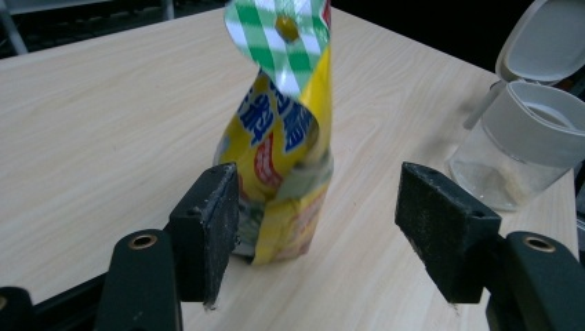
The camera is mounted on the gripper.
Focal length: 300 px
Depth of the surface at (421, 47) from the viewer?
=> approximately 23.1 inches
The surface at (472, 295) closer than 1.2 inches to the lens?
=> no
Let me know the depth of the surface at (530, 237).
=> approximately 2.6 inches
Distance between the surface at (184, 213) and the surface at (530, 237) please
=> approximately 3.1 inches
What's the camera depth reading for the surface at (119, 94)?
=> approximately 13.0 inches
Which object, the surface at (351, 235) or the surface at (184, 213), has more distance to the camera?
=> the surface at (351, 235)
